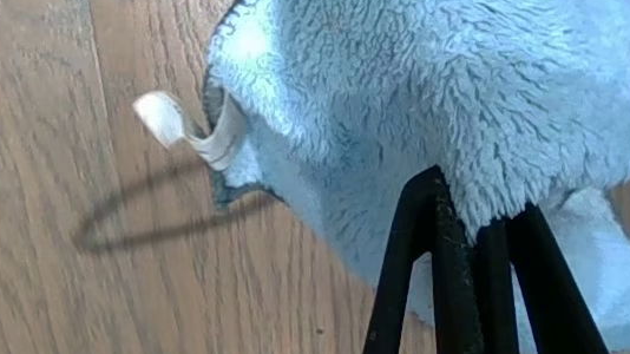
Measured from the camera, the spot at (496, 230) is 0.120 meters away.
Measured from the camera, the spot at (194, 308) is 0.368 meters away.
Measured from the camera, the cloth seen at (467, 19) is 0.129 meters away.
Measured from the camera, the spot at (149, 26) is 0.330 meters away.
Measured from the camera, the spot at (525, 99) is 0.126 meters away.
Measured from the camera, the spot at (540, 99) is 0.126 meters away.
